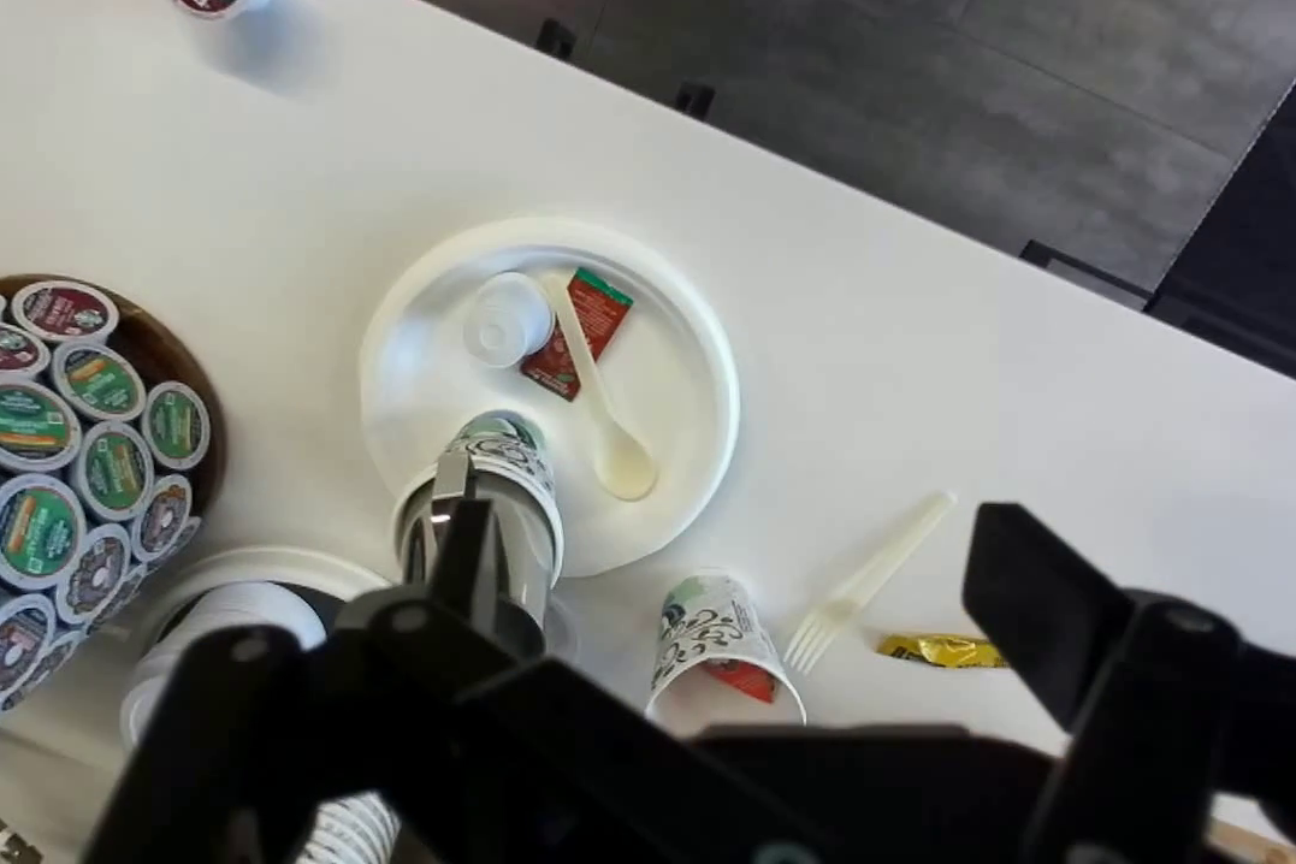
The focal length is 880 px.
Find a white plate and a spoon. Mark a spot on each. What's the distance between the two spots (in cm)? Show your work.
White plate: pixel (666, 362), depth ≈ 52.3 cm
Spoon: pixel (622, 459), depth ≈ 54.1 cm
Gap across the image ≈ 6.3 cm
Depth gap = 54.1 − 52.3 = 1.8 cm
Distance = √(gap across the image² + depth gap²) = √(6.3² + 1.8²) = 6.6 cm
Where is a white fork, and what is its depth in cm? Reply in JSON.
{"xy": [826, 621], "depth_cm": 58.5}
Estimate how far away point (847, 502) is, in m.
0.55
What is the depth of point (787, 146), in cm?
128.5
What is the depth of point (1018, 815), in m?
0.08
